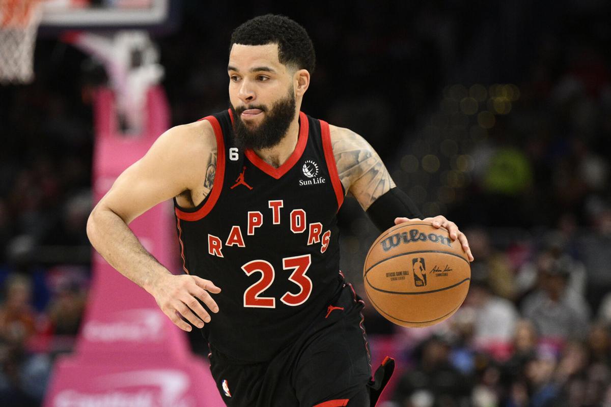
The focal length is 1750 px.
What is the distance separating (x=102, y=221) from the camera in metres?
7.22

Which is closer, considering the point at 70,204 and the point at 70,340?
the point at 70,340

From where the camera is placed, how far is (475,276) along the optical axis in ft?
61.8

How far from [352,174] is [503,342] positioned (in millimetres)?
10153

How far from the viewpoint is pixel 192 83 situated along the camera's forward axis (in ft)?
96.3

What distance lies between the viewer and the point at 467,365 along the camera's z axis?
54.9 feet

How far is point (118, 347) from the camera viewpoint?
15461mm

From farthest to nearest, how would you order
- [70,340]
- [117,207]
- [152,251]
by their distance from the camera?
[70,340]
[152,251]
[117,207]

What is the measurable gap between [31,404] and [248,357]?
9367mm

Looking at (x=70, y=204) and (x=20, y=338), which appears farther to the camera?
(x=70, y=204)

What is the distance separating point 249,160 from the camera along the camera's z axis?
26.0 ft

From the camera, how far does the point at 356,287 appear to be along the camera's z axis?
21.8 metres

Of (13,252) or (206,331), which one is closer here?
(206,331)

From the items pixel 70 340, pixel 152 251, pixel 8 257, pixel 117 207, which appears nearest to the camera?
pixel 117 207

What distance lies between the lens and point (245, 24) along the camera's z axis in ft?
25.7

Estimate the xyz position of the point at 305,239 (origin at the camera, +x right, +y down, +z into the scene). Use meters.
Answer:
(0.00, 0.16, 7.96)

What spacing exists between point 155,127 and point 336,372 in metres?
8.46

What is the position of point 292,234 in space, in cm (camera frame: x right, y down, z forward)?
(-6, 14, 789)

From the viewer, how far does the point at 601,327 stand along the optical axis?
16766 mm

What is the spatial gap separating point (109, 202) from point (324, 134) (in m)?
1.47

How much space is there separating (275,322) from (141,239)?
7.54m

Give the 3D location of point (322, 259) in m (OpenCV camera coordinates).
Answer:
(0.08, 0.26, 8.14)

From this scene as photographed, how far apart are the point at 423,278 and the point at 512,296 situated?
1193 centimetres
